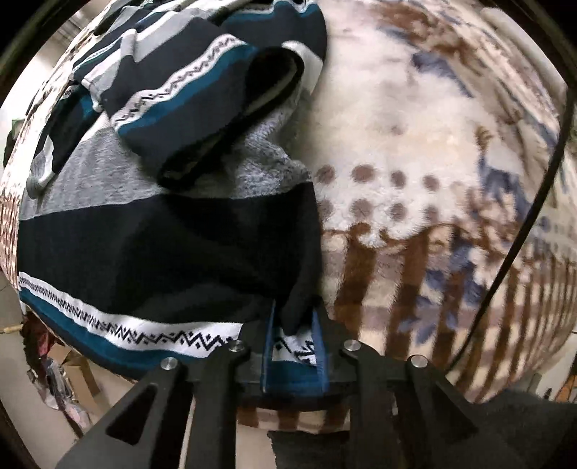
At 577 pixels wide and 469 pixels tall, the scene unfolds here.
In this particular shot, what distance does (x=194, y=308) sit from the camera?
9.7 cm

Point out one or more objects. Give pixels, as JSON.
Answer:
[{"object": "sweater", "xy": [152, 230]}, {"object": "patterned blanket", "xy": [415, 144]}, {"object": "sleeve", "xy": [201, 108]}]
